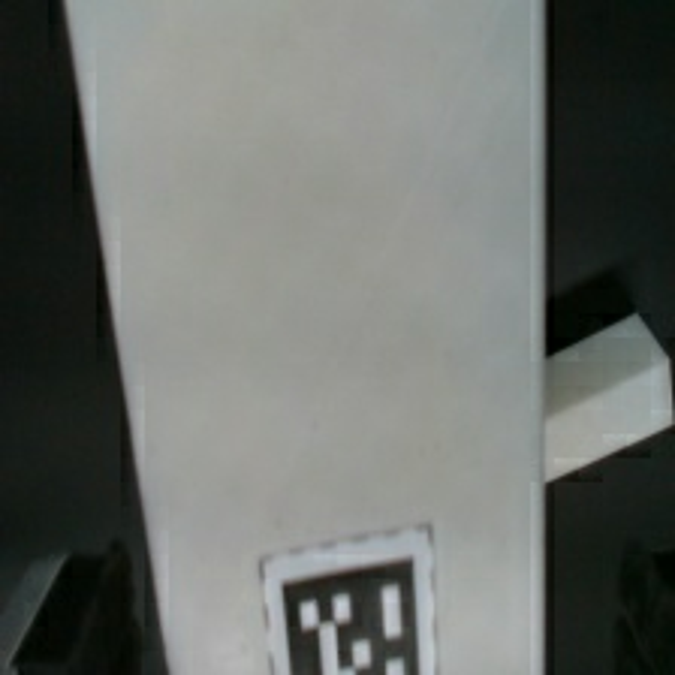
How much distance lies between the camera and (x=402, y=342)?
6.7 cm

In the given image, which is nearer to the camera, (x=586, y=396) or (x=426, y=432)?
(x=426, y=432)

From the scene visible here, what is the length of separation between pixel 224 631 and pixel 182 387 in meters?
0.03

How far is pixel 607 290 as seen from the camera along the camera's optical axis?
24.0 cm

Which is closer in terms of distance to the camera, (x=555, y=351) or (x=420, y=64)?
(x=420, y=64)

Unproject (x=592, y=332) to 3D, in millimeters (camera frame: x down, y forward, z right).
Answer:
(0, 245, 128)

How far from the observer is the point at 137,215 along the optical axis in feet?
0.21

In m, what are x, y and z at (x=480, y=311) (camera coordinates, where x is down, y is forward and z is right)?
(-0.002, 0.065, 0.019)

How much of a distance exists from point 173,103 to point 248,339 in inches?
0.78

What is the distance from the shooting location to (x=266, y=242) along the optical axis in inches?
2.51

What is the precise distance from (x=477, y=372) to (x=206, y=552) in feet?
0.14

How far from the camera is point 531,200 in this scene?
0.202 ft

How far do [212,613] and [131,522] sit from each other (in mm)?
212

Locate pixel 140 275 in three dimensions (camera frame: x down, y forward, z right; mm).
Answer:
(-4, 65, -28)

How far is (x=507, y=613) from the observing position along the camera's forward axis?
0.252 feet

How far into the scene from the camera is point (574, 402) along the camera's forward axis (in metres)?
0.23

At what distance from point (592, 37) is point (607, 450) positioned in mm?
109

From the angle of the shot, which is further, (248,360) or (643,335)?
(643,335)

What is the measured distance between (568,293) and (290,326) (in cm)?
21.3

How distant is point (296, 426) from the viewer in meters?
0.07

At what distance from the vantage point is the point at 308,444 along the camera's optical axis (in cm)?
7.0
